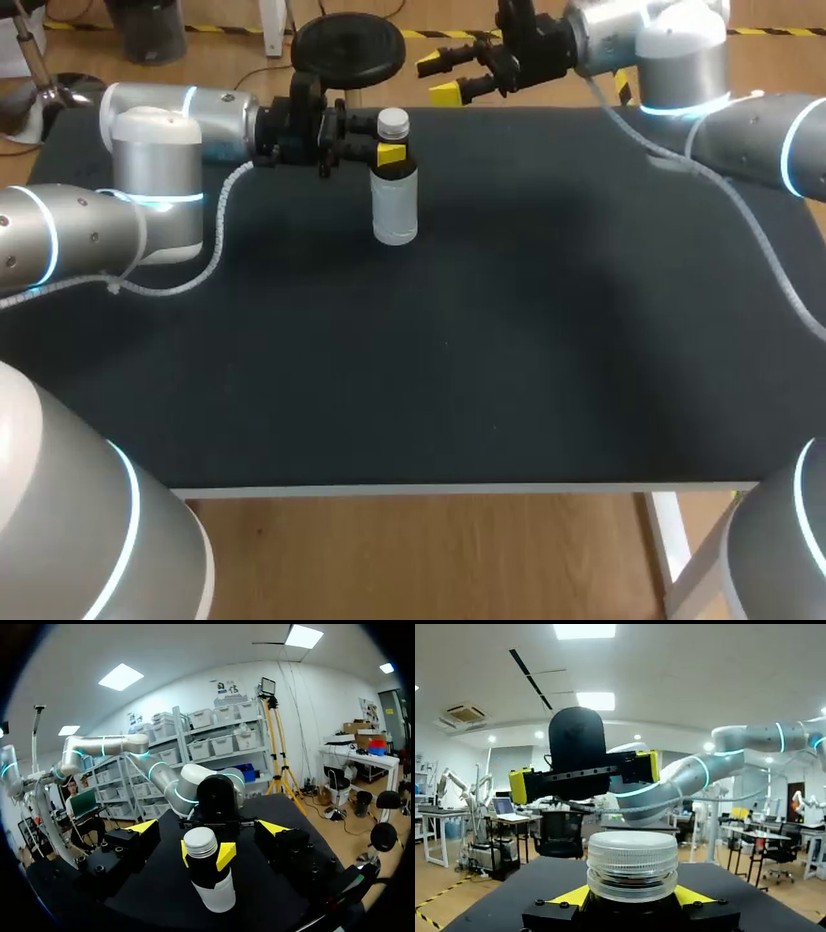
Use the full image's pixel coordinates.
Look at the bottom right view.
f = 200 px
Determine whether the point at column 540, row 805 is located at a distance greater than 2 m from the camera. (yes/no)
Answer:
yes
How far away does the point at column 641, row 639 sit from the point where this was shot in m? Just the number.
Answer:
1.54
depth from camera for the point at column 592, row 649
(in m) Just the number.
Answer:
1.71
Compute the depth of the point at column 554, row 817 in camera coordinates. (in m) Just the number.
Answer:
1.93
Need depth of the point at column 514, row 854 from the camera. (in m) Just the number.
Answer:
2.26
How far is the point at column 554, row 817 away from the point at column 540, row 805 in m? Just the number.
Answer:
2.52
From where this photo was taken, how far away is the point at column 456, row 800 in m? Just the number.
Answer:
3.50
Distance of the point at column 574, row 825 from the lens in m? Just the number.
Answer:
2.07
